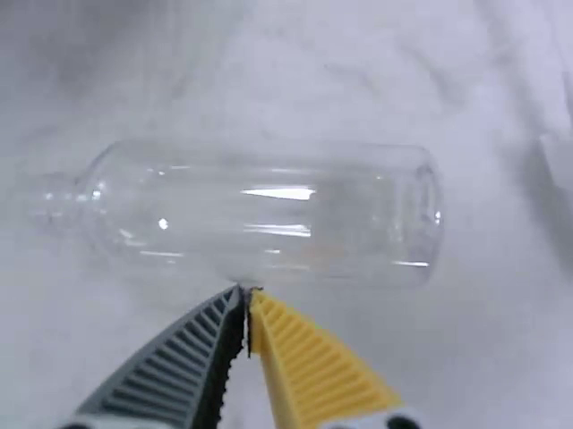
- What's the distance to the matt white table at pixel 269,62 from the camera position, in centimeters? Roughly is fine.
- 14 cm
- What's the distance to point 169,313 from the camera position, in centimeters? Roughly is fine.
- 17 cm
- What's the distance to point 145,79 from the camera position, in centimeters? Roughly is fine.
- 14 cm
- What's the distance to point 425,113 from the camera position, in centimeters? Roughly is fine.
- 14 cm
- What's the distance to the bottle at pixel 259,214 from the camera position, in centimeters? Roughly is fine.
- 15 cm
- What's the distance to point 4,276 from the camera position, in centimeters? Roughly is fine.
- 16 cm
